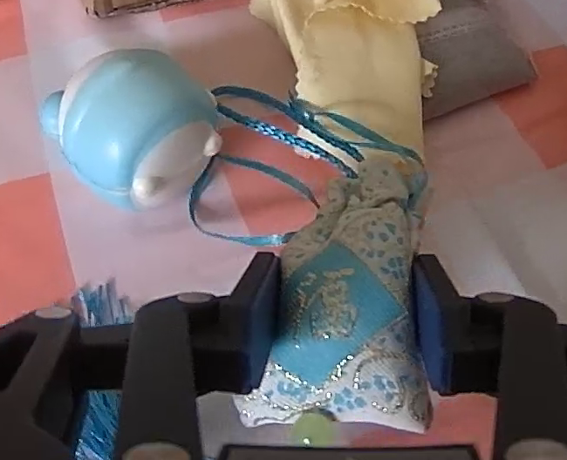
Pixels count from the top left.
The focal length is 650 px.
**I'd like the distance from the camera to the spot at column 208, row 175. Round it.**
Around 8 inches.

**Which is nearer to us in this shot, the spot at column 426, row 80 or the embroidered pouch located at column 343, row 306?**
The nearer one is the embroidered pouch located at column 343, row 306.

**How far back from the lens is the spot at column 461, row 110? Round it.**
Estimated at 9 inches.

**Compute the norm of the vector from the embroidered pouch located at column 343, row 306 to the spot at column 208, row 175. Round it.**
About 4 inches.

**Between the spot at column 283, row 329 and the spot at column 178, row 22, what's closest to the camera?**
The spot at column 283, row 329, it seems.

